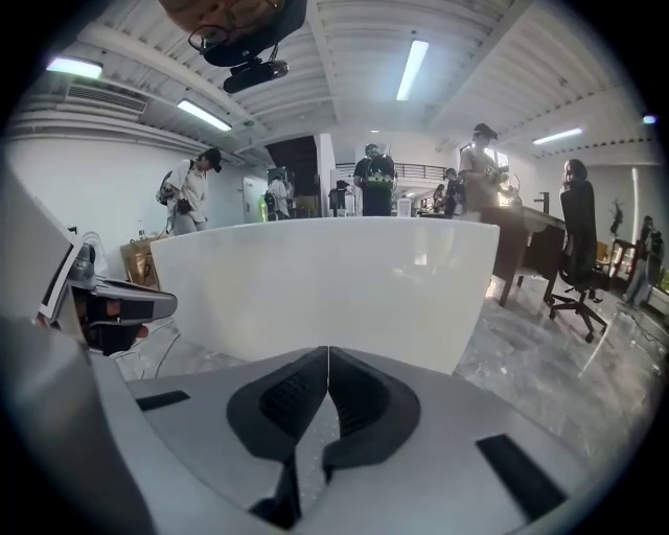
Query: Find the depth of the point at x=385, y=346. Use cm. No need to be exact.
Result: About 43 cm.
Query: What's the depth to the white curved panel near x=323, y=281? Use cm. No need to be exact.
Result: About 40 cm.
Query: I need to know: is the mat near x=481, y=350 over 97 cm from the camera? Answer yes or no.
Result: No mat in this image.
